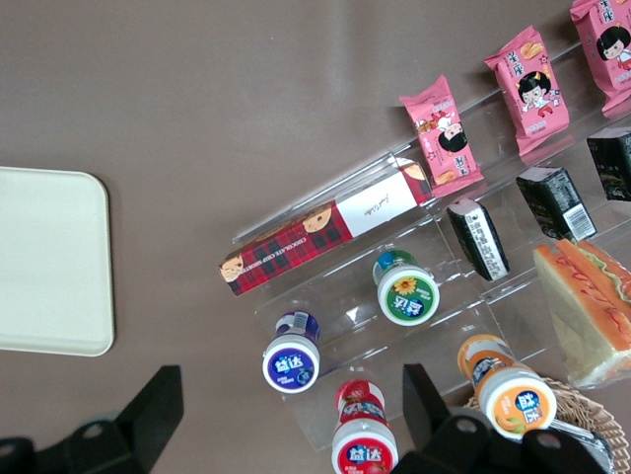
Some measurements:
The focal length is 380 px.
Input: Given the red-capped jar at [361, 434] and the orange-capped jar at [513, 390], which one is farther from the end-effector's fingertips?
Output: orange-capped jar
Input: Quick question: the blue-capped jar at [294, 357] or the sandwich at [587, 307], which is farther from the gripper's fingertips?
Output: sandwich
